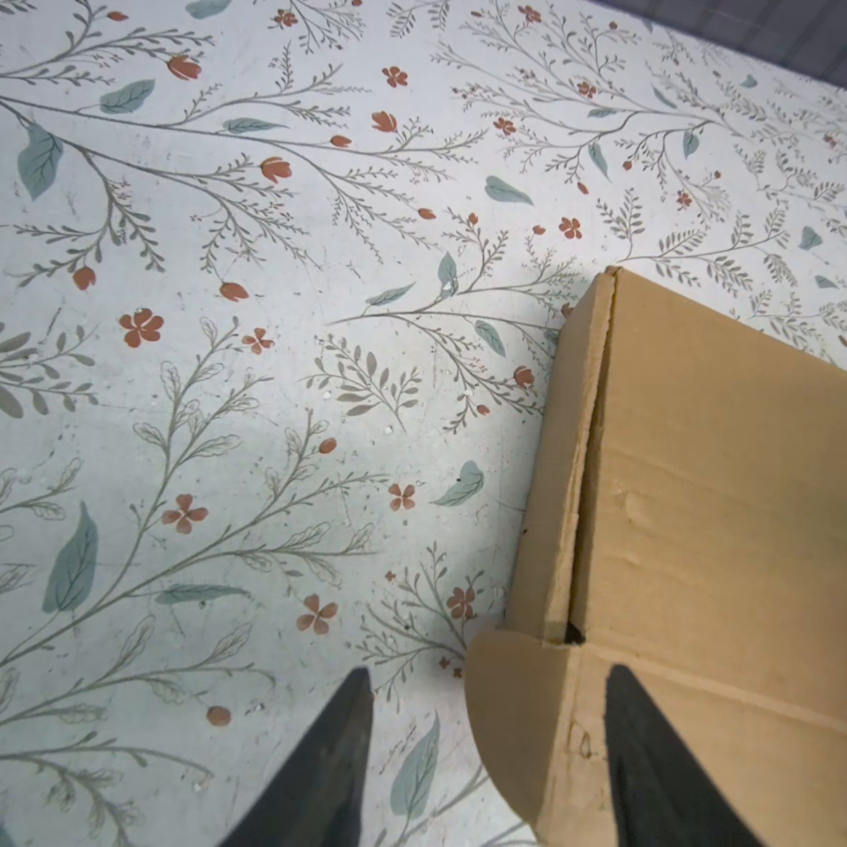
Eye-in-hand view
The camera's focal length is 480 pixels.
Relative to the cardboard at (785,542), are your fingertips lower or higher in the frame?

lower

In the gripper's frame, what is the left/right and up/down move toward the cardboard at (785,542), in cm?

12.4 to the right, then 4.0 down

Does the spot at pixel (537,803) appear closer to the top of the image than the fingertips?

no

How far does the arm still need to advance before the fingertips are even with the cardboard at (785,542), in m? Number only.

0.091

